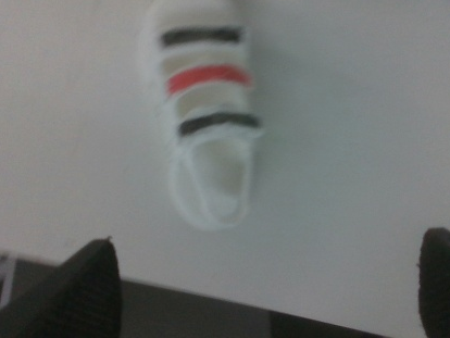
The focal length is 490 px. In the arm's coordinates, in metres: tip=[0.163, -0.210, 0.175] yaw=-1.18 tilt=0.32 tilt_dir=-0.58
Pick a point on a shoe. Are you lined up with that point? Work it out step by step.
Shoe: pixel (204, 104)
Where the gripper would land: (200, 158)
Error right in the image ≈ 0.004 m
Error up in the image ≈ 0.024 m
Image right, in the arm's axes = (cos(yaw), sin(yaw)) = (cos(-1.18), sin(-1.18)) = (0.381, -0.925)
Image up, in the arm's axes = (-sin(yaw), cos(yaw)) = (0.925, 0.381)
Move = error right × image right + error up × image up = 0.004 × (0.381, -0.925) + 0.024 × (0.925, 0.381) = (0.024, 0.005) m
New position = tip + move = (0.163, -0.210) + (0.024, 0.005) = (0.187, -0.205) m
Length of the move = √(0.024² + 0.005²) = 0.025 m
Lined up (within 0.02 m)? 0.025 ≥ 0.02, so no
